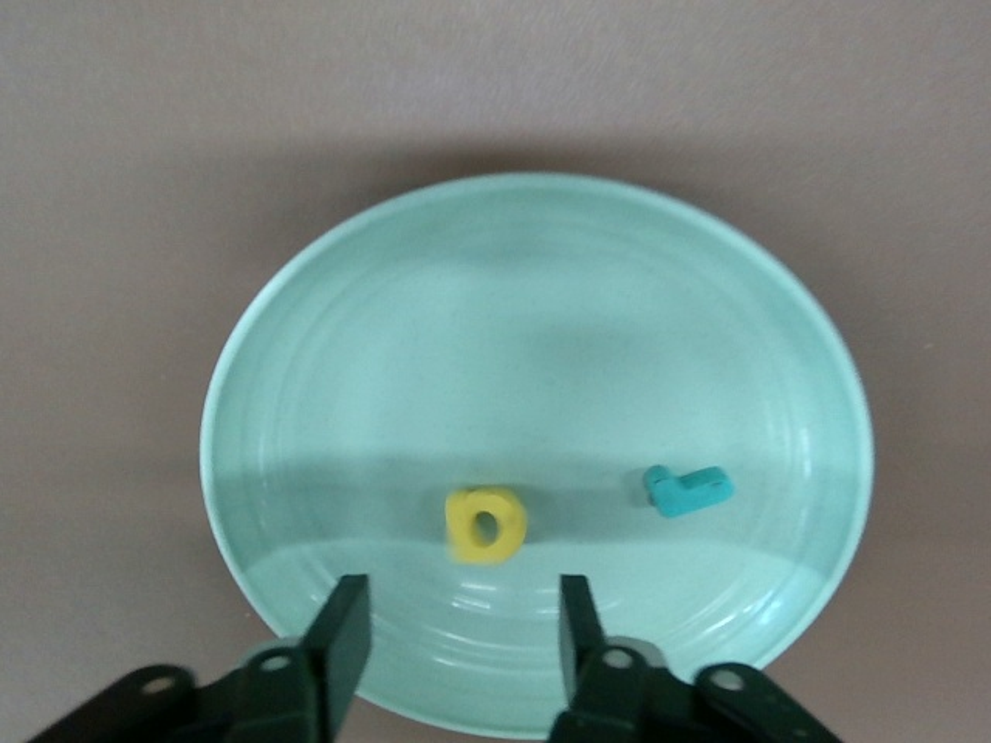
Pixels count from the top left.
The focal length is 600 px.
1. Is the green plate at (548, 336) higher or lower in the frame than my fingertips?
The green plate at (548, 336) is higher in the frame.
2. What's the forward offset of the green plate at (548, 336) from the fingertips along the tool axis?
About 0.9 inches along the axis.
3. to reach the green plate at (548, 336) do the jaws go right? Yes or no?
Yes.
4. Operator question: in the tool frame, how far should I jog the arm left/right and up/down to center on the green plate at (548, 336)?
Go 1.0 inches right and 2.9 inches up.
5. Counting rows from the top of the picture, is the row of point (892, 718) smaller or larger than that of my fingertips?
The row number is larger for point (892, 718).
